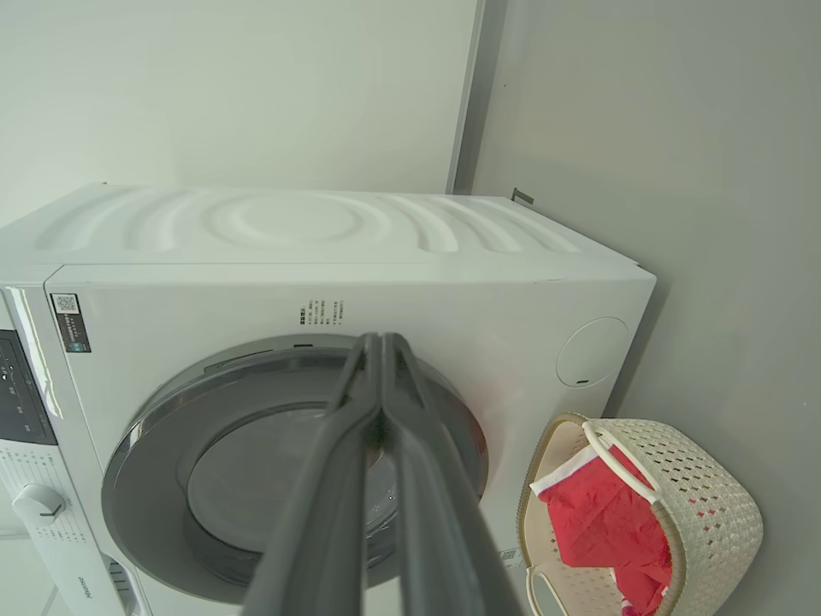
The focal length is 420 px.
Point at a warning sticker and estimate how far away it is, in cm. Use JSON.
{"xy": [67, 309], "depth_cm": 39.4}
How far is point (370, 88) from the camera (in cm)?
87.6
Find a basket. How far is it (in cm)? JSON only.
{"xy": [702, 506], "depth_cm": 39.5}
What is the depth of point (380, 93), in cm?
88.2
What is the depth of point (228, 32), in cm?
79.8
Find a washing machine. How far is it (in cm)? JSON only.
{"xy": [150, 317], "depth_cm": 40.9}
